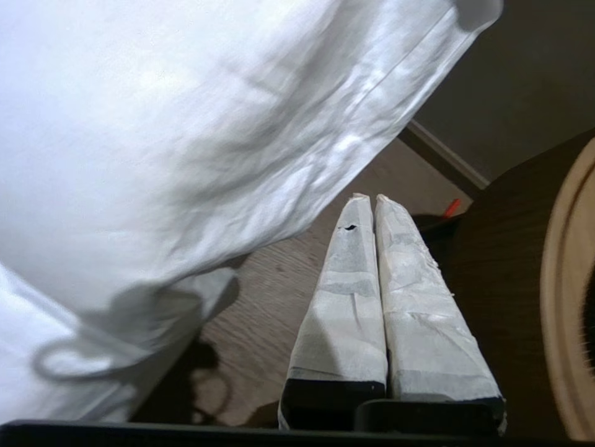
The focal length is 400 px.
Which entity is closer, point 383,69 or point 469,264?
point 383,69

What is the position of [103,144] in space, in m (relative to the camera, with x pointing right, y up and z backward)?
(-0.082, 0.034, -0.180)

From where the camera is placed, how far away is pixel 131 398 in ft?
1.04

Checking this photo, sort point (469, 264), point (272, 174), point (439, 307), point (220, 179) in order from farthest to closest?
point (469, 264)
point (272, 174)
point (220, 179)
point (439, 307)

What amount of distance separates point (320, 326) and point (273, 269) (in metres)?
0.77

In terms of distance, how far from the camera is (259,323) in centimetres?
83.5

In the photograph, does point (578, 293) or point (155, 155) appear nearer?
point (155, 155)

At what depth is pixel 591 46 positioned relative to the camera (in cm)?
48.9

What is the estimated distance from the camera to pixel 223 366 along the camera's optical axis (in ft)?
2.69

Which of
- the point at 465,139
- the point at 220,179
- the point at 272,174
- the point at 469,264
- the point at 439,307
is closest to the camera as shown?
the point at 439,307

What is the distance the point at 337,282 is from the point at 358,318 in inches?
0.49

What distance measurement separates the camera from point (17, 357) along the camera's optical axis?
0.23 metres

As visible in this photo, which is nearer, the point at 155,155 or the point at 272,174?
the point at 155,155

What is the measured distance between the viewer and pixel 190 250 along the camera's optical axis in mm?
218

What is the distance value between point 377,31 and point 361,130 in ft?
0.21

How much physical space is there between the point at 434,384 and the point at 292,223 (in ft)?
0.71

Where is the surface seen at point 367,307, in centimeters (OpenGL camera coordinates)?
(1.5, -1.8, -8.6)

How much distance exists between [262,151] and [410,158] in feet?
2.57

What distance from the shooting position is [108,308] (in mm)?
211

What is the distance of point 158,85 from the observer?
18.0 centimetres

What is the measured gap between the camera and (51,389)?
0.785 feet

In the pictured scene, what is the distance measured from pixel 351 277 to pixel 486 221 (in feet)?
1.12

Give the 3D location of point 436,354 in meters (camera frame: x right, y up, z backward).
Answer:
(0.027, -0.025, -0.076)
